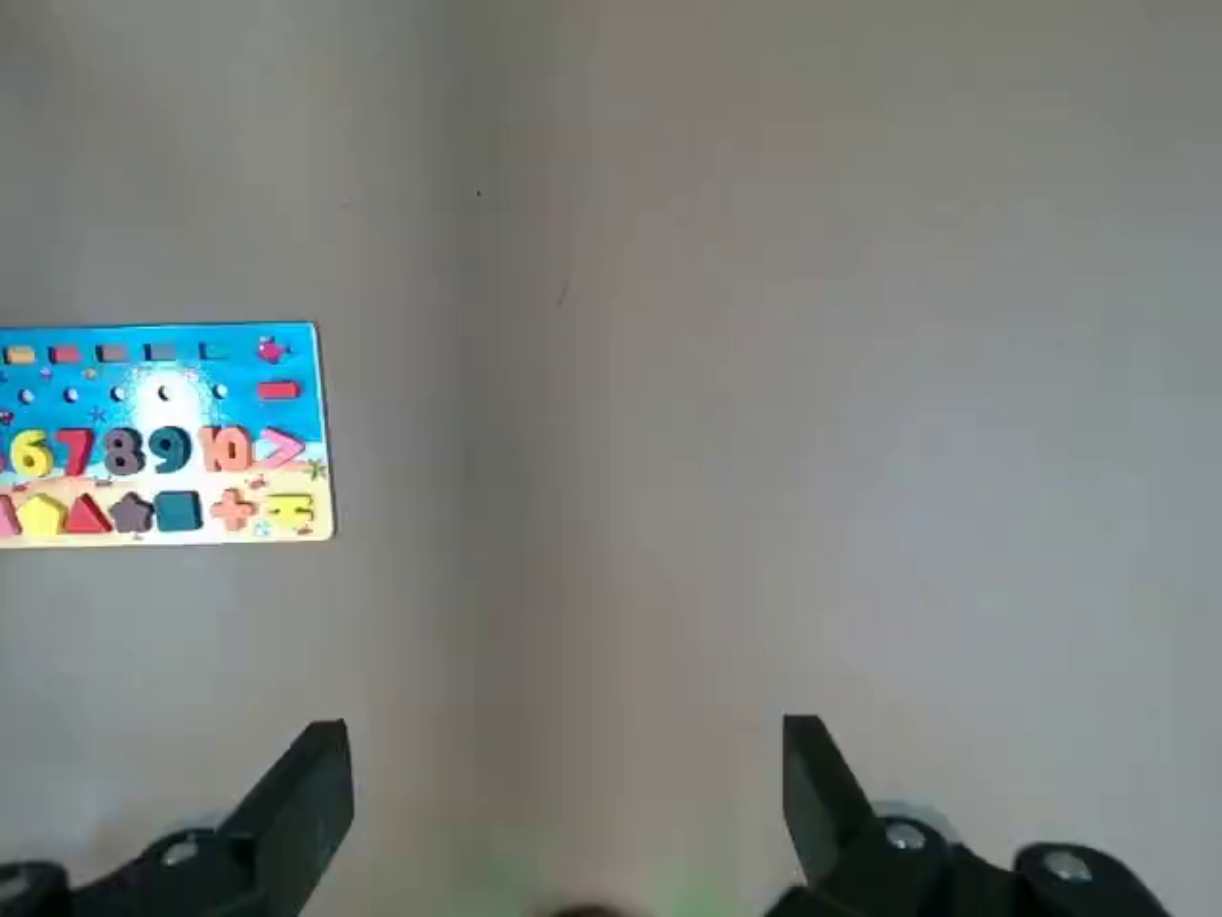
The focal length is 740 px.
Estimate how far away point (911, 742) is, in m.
0.647
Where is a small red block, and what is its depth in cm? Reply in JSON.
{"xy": [86, 520], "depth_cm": 61.0}
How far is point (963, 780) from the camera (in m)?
0.653
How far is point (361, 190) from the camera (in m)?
0.570
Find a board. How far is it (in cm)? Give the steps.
Position in the image: (149, 434)
Endpoints: (162, 325), (167, 543)
Size in pixels = √((167 - 162)² + (543 - 325)²) = 218 px
Actual size ≈ 17.9 cm
Depth = focal length × actual size / size in pixels = 740 × 17.9 / 218 = 60.8 cm
